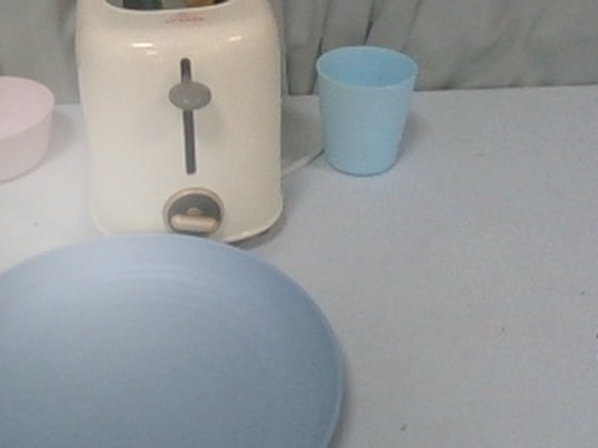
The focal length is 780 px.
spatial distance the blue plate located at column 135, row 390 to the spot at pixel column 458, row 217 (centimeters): 28.2
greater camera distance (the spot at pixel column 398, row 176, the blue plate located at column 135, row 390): spot at pixel column 398, row 176
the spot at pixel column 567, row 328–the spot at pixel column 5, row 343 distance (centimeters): 34.0
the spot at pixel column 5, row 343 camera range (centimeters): 44.6
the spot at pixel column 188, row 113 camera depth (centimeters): 45.5
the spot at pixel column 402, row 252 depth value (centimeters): 55.7
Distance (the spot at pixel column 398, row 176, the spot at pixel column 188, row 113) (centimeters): 23.3
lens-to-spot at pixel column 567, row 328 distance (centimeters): 50.5
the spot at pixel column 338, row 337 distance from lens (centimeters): 48.4
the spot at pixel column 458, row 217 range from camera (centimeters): 59.6
